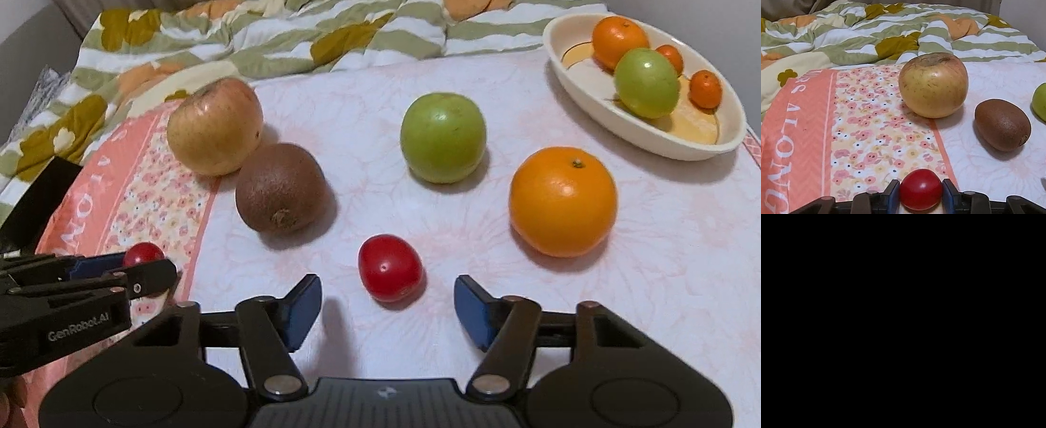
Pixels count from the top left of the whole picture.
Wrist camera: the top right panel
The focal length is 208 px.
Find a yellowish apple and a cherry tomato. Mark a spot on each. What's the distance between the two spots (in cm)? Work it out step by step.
Yellowish apple: pixel (933, 84), depth ≈ 18.4 cm
Cherry tomato: pixel (921, 189), depth ≈ 14.0 cm
Gap across the image ≈ 8.5 cm
Depth gap = 18.4 - 14.0 = 4.4 cm
Distance = √(gap across the image² + depth gap²) = √(8.5² + 4.4²) = 9.6 cm
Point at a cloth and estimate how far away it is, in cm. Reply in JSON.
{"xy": [872, 122], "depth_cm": 21.3}
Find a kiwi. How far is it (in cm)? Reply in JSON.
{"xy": [1002, 125], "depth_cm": 17.9}
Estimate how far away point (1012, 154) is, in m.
0.20
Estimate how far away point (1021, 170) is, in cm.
19.0
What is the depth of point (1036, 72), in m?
0.32
